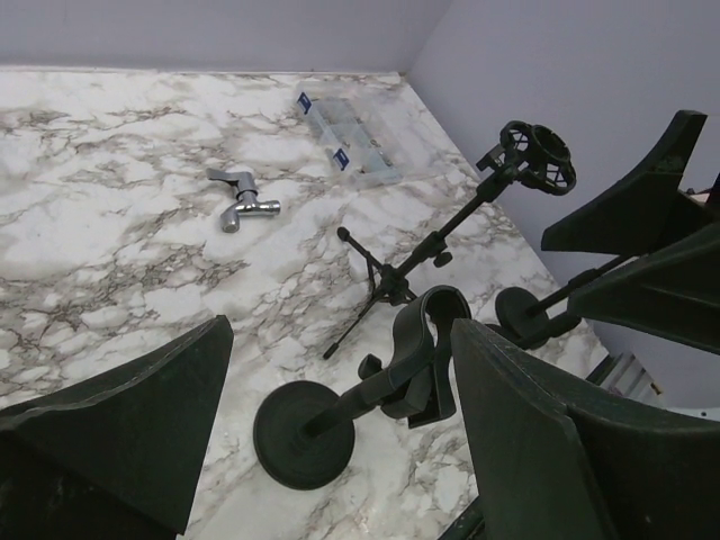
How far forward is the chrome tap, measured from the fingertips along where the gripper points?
34.2 cm

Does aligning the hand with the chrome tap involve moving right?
no

